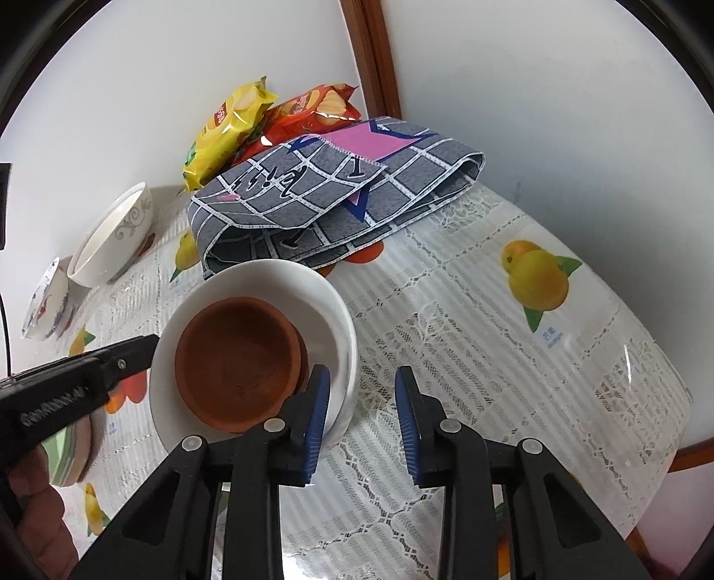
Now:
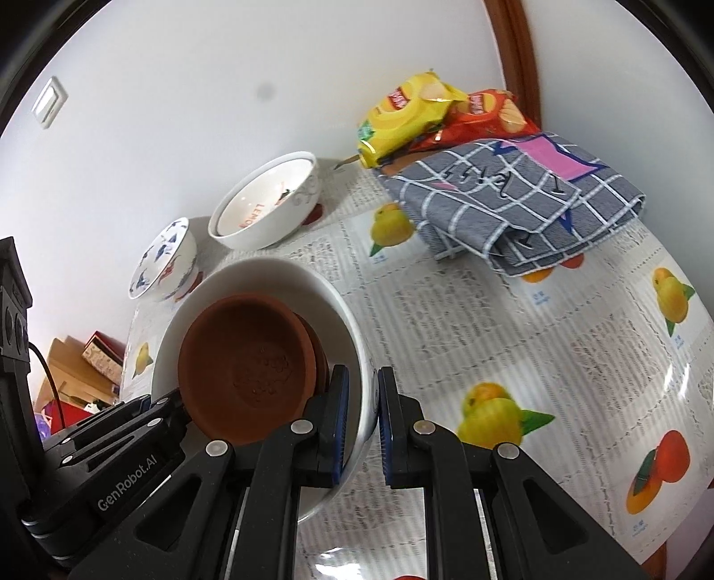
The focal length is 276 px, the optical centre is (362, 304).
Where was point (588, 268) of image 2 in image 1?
[388, 259]
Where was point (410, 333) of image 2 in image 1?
hidden
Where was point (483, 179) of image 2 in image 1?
[270, 181]
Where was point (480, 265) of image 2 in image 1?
hidden
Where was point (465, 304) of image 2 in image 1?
hidden
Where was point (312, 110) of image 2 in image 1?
[156, 139]
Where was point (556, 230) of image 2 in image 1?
[340, 220]
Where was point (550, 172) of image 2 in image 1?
[352, 155]
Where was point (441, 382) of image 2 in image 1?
hidden
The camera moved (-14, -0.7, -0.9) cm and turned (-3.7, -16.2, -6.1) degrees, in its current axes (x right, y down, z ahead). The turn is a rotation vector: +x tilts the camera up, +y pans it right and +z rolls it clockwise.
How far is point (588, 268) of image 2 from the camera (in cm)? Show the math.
Match in image 1: (388, 259)
Lens distortion: too large to triangulate
Estimated depth ≈ 20.0 cm
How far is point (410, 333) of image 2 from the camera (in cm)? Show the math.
Match in image 1: hidden, so can't triangulate
Estimated depth ≈ 24.1 cm
